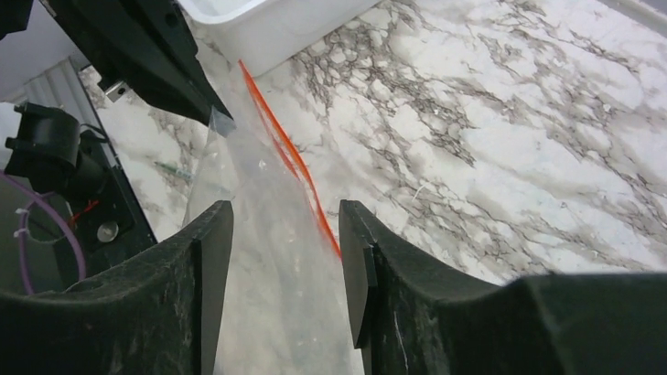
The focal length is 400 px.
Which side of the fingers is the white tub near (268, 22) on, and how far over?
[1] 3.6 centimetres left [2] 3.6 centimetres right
[1] 3.6 centimetres left

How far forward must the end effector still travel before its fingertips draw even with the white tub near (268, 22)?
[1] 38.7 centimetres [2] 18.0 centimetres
[1] 38.7 centimetres

